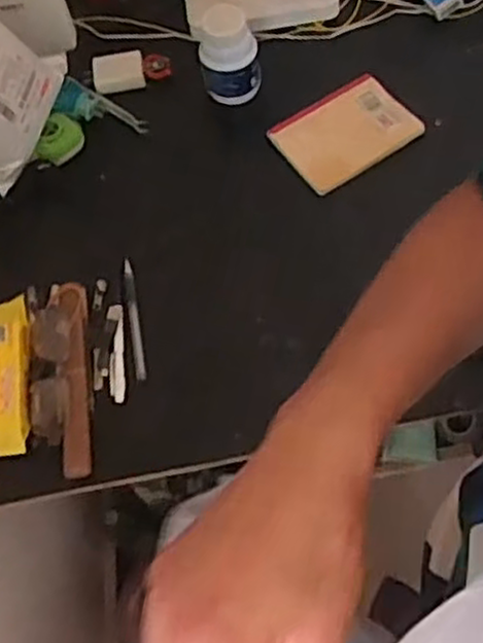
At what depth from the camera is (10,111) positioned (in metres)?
0.77

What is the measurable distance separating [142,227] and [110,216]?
1.54 inches

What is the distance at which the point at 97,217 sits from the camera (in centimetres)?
82.3

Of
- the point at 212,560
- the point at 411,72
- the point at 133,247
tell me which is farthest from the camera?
the point at 411,72

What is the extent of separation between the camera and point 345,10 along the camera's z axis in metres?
0.92

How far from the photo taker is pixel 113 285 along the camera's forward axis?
30.90 inches

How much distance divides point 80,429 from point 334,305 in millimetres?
267

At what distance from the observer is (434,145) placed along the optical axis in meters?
0.85

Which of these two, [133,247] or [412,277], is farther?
[133,247]

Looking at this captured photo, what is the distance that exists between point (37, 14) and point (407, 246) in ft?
2.22

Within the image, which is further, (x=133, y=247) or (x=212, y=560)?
(x=133, y=247)

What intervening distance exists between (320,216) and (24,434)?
1.198 feet

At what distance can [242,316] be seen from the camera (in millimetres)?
756

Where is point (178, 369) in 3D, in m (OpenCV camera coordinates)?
(-0.059, 0.043, 0.743)

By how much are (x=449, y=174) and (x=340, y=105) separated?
150 millimetres

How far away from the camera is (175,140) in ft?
2.83

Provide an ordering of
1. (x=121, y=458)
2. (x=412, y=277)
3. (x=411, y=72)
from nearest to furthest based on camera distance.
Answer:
(x=412, y=277) < (x=121, y=458) < (x=411, y=72)

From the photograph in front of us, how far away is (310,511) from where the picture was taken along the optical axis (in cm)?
29.1

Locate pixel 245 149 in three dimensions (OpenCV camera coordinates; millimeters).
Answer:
(4, -197, 848)

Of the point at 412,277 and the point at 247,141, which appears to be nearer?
the point at 412,277

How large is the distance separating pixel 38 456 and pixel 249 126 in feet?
1.39

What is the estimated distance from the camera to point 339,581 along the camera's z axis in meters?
0.29

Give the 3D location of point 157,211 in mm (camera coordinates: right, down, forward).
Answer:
(-92, -122, 824)
